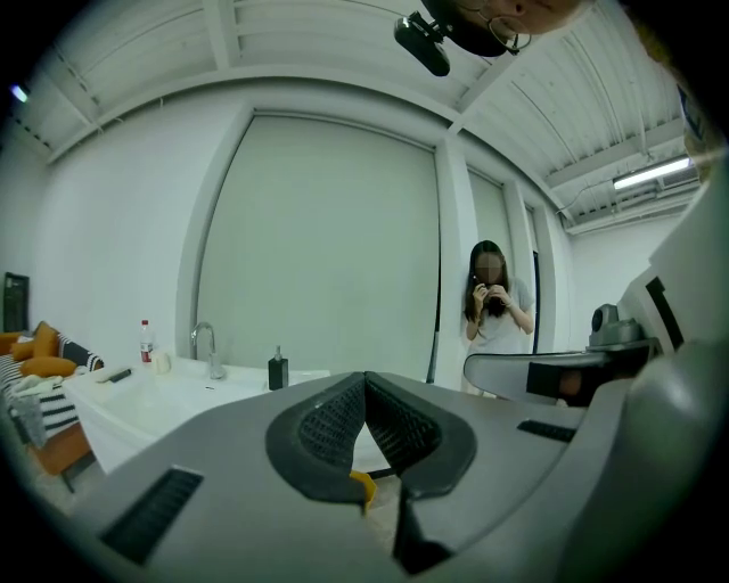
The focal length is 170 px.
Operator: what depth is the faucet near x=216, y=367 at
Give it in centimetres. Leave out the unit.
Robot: 57.5
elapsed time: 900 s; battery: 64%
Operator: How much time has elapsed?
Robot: The elapsed time is 900 s.
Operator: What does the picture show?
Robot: It shows a fisheye view past a grey gripper towards a white sink in a bright room, with a person standing to the right.
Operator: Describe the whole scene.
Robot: A wide fisheye view shows a white-walled room with a sink, a faucet and some bottles beyond a grey gripper with dark jaws. A person with long dark hair stands on the right holding something up near their face, and part of another person's head shows at the top. On the left is a seat with orange cushions and striped fabric.
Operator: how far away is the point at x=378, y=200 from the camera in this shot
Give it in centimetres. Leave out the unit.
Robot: 122.0
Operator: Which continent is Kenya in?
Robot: Kenya is in Africa.
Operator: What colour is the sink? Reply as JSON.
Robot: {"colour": "white"}
